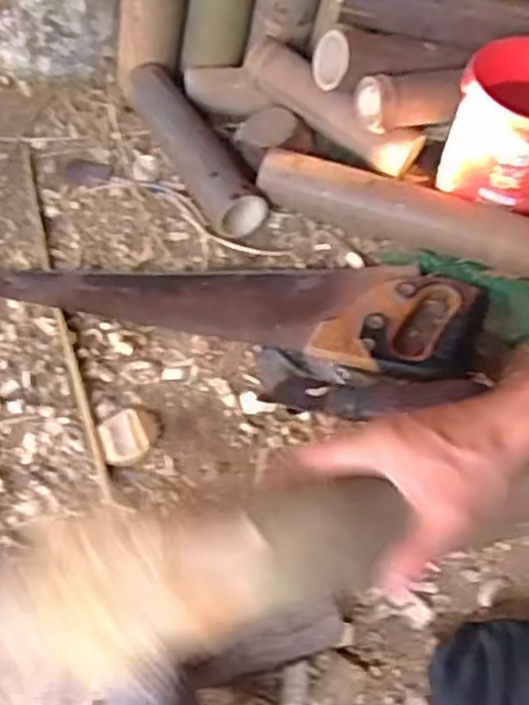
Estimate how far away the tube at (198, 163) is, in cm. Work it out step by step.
Edge pixels: (139, 66), (253, 235)
True span ≈ 23.6 cm
Apparent span = √((253 − 139)² + (235 − 66)²) = 204 px
Focal length ≈ 770 px
Distance = focal length × true span / apparent span = 770 × 23.6 / 204 = 89.1 cm
